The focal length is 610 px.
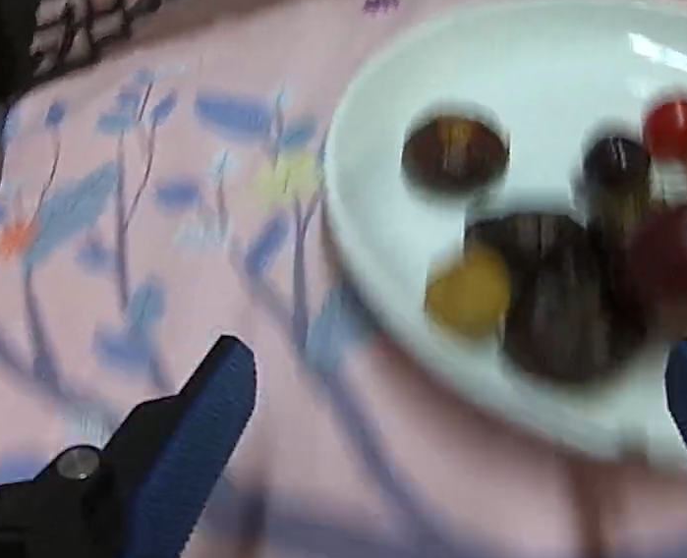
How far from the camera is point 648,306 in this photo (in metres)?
0.146

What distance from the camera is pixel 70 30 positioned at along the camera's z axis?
1.038 ft

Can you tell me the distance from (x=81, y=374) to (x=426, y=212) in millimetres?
142

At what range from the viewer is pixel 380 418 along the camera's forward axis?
181 millimetres

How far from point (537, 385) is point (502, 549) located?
0.048m

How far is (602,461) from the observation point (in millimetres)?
161

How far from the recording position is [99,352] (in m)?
0.211

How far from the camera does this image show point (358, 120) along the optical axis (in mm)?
225

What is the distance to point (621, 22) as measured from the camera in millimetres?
270

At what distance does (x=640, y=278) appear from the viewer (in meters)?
0.144

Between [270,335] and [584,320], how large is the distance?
0.335ft

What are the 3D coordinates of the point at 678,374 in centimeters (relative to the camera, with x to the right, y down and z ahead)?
(6.2, 2.0, 10.2)

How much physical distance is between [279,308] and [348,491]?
0.070 meters

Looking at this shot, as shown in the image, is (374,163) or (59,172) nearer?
(374,163)

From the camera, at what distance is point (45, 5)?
30.0 cm

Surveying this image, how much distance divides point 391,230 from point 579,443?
0.102 metres

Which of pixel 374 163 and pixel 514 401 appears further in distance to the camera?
pixel 374 163

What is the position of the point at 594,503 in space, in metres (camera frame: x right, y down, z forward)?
(0.067, 0.067, 0.154)

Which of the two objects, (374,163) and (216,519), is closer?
(216,519)

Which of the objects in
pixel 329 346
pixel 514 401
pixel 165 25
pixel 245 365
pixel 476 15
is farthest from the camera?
pixel 165 25

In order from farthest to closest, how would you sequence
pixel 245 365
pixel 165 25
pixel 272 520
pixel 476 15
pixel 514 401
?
1. pixel 165 25
2. pixel 476 15
3. pixel 272 520
4. pixel 514 401
5. pixel 245 365

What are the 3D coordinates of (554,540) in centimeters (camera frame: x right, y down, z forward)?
(5.4, 7.5, 15.0)

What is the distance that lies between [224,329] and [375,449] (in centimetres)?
6.9
